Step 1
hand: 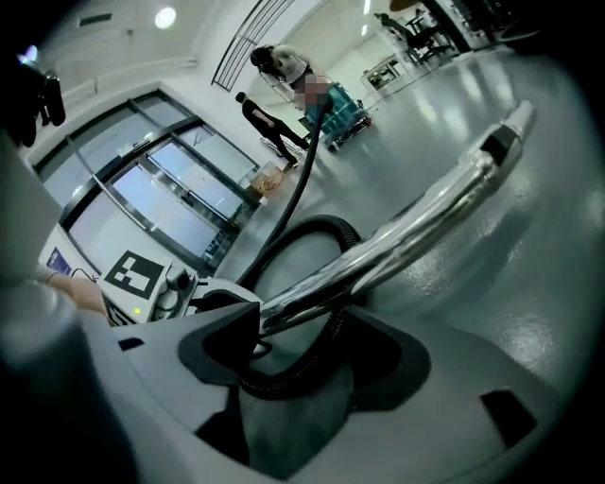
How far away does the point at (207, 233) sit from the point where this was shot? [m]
~2.137 m

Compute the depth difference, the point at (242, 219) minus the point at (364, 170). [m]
~2.227 m

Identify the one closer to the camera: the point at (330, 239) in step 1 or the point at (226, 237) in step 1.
the point at (330, 239) in step 1

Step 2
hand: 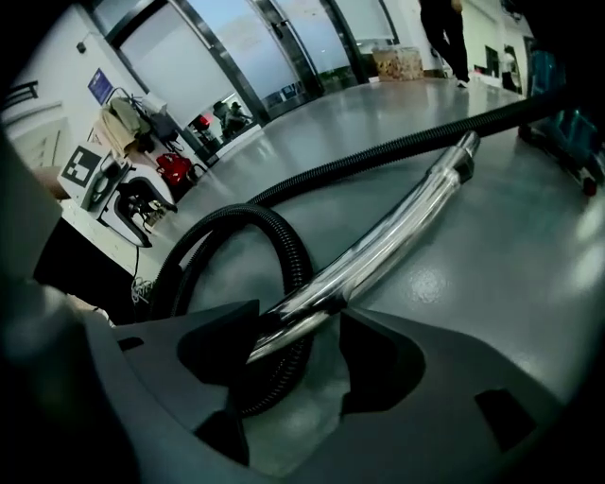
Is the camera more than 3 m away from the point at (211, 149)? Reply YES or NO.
NO

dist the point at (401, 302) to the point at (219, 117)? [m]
~2.401 m

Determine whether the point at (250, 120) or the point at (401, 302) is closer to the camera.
the point at (401, 302)

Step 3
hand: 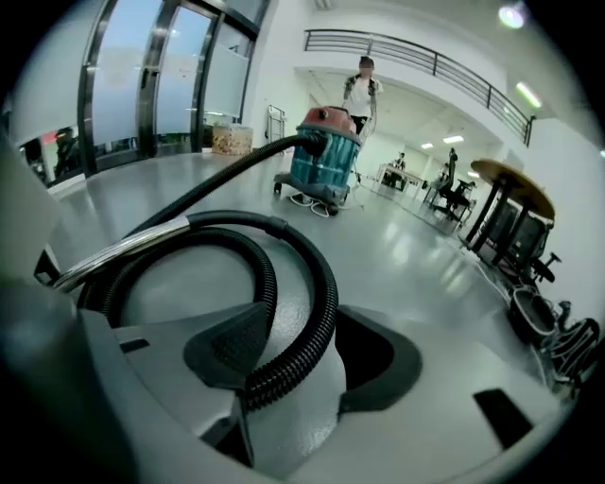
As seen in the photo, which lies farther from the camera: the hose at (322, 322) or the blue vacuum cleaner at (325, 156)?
the blue vacuum cleaner

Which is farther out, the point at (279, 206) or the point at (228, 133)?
the point at (228, 133)

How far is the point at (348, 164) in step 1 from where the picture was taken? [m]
~0.540 m

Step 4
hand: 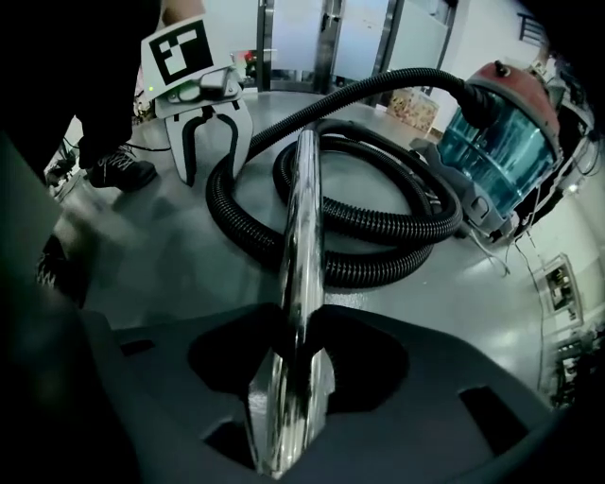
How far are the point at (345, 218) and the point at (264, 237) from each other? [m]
~0.094 m

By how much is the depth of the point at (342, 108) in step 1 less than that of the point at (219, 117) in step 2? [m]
0.723 m

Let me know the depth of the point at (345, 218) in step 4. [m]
~0.148 m

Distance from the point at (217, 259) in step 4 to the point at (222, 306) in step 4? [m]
~0.062 m

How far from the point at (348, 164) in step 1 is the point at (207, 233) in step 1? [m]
~2.368 m

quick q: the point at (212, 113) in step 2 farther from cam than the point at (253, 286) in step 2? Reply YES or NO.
YES

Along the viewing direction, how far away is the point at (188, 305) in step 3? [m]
~0.192 m

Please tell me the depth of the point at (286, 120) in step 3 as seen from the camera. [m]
~3.081 m

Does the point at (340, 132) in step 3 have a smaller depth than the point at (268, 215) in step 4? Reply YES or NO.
NO

